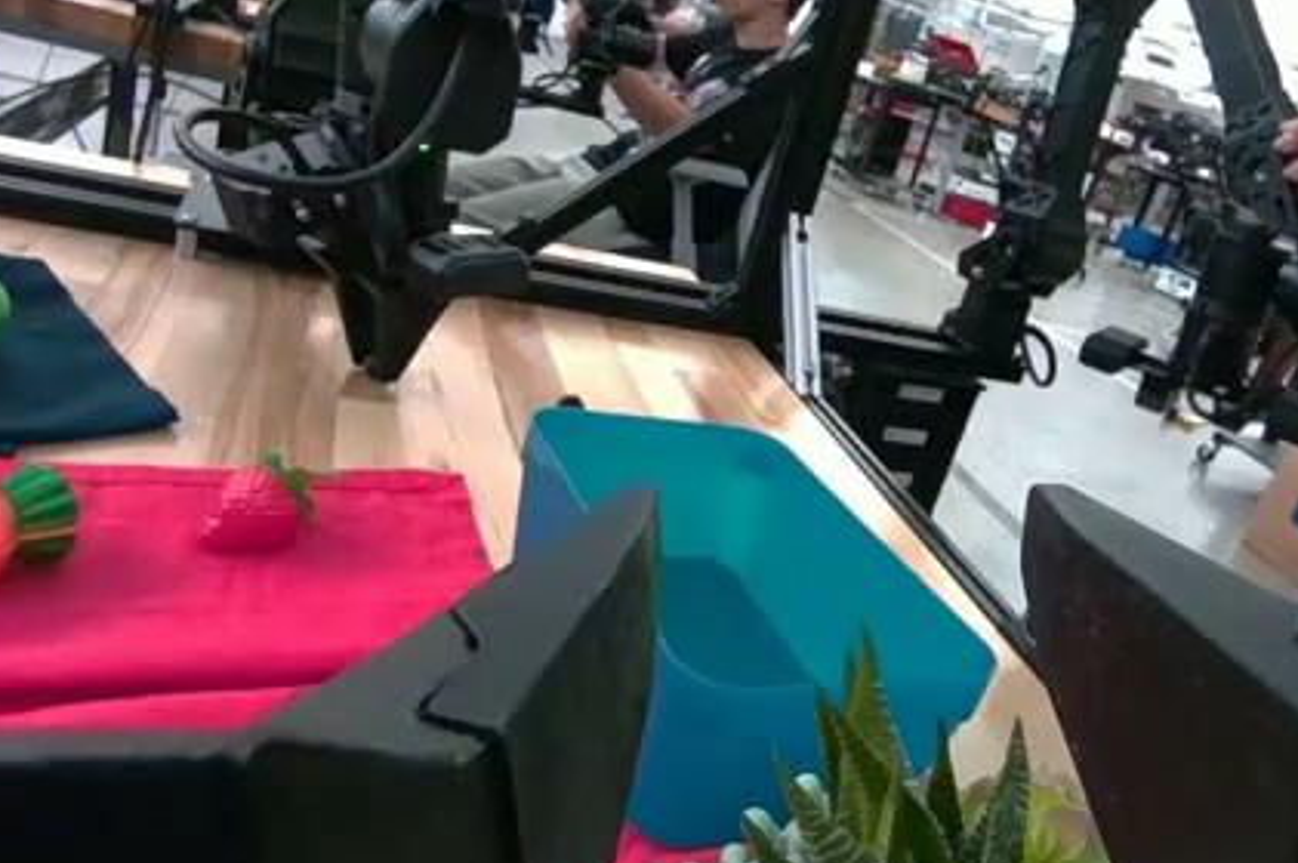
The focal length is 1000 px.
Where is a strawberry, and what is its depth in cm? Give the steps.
Pixel: (260, 519)
Edge pixels: (246, 550), (284, 462)
Size in pixels = sqrt((284 - 246)**2 + (550 - 462)**2) = 96 px
Physical size ~ 3.6 cm
Distance = focal length * physical size / size in pixels = 1000 * 3.6 / 96 = 37.5 cm
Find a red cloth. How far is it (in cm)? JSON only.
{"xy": [158, 633], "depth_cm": 32.8}
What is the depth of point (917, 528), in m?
0.596
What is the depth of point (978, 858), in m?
0.205
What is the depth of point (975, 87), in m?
4.398
